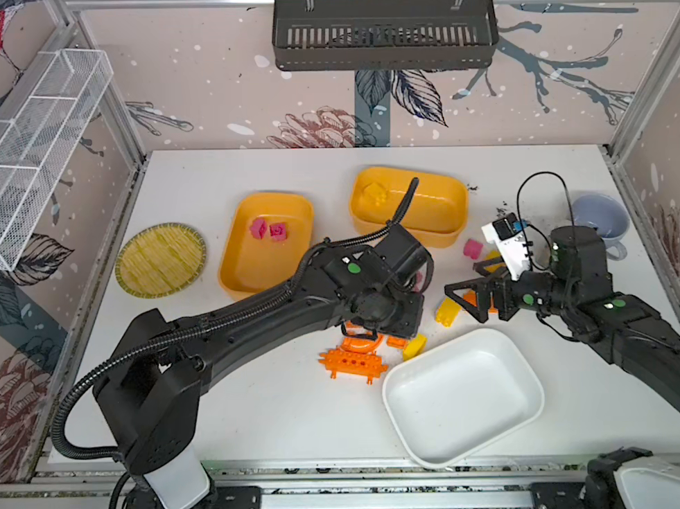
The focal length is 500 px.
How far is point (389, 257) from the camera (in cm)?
63.8
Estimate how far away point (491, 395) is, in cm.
85.6
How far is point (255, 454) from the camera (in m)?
0.828
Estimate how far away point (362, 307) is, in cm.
58.0
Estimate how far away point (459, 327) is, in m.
0.943
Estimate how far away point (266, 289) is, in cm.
53.3
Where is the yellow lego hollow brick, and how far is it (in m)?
(374, 192), 1.133 m
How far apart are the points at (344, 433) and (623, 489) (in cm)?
40.4
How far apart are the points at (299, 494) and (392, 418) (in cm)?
18.6
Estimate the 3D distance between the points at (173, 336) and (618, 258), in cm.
86.8
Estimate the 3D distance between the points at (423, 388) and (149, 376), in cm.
52.6
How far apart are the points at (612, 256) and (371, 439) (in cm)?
59.1
